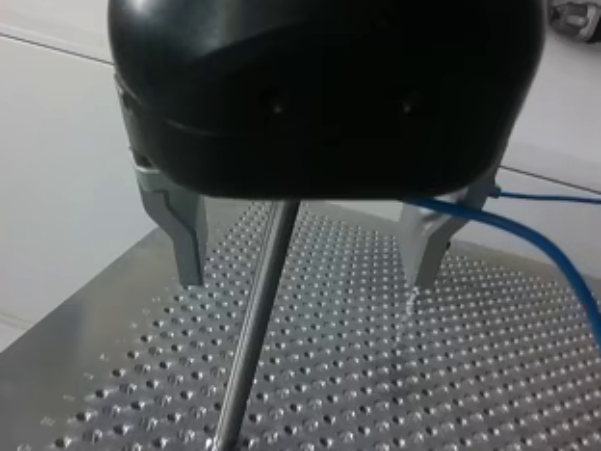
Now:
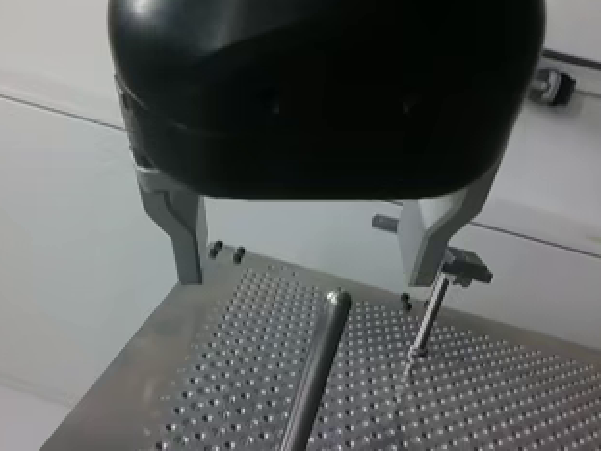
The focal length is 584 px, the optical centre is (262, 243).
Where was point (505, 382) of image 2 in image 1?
[519, 317]
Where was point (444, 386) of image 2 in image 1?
[447, 324]
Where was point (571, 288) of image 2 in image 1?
out of view
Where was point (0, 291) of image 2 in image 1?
[23, 244]
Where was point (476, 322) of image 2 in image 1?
[492, 264]
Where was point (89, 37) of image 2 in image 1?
out of view
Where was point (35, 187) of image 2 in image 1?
[52, 138]
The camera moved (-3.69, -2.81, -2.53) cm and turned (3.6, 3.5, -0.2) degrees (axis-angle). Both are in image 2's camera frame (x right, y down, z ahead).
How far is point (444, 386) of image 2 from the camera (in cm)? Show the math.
Same point in image 1: (447, 324)
Lens distortion: small
Without the rotation = (447, 324) rotated by (-3.6, -3.5, 0.2) degrees = (410, 361)
Disparity in x = 410 - 444 = -34 px
Pixels from centre = 410 - 262 = 148 px
Depth = (focal length * move right - pixels from centre * move ahead) / disparity = (584 * (-3.69) - 148 * (-2.53)) / (-34) = (-2154.96 - (-374.44)) / (-34) = -1780.52 / (-34) = 52.4 cm
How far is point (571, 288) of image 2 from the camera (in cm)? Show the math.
Same point in image 1: out of view, so can't triangulate
Depth ≈ 114.6 cm
